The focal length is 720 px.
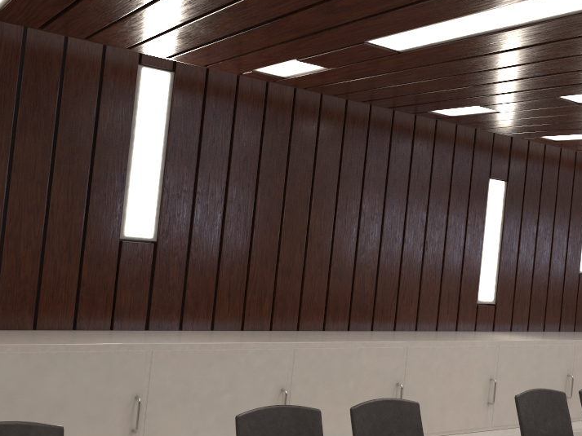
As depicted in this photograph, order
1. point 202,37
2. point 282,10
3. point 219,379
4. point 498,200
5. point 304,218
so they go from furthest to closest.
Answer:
1. point 498,200
2. point 304,218
3. point 219,379
4. point 202,37
5. point 282,10

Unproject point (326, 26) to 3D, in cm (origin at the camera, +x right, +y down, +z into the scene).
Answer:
(15, -79, 297)

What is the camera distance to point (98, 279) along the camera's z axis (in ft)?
14.2

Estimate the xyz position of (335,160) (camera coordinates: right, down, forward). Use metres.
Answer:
(0.32, -0.42, 5.17)

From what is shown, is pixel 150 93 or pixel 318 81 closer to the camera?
pixel 318 81

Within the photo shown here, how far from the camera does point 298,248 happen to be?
505 centimetres

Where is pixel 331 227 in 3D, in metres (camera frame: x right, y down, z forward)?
(0.29, 0.07, 5.19)

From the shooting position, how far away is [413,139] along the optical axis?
219 inches

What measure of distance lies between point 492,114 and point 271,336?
202 centimetres

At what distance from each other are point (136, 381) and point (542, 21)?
2.80m

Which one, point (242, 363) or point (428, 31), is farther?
point (242, 363)

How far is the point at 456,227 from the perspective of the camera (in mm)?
5830

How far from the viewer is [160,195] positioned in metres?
4.52

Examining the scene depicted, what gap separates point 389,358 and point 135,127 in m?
2.30

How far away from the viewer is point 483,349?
547 centimetres

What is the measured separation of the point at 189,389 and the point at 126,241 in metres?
0.96

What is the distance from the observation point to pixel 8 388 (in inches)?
146

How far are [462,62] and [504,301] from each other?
337 centimetres

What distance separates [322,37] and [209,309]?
218 cm

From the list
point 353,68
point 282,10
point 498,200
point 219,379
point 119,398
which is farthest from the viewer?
point 498,200

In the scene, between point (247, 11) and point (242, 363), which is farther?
point (242, 363)

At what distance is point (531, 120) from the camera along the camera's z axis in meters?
4.62

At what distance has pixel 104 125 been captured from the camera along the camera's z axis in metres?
4.30
